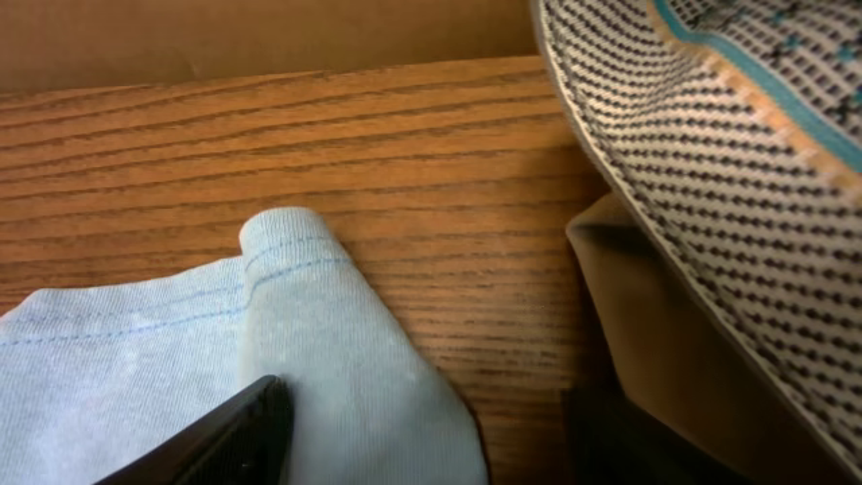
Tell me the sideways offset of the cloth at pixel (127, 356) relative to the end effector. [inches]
3.3 inches to the left.

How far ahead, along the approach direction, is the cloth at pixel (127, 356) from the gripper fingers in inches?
~0.9 inches.

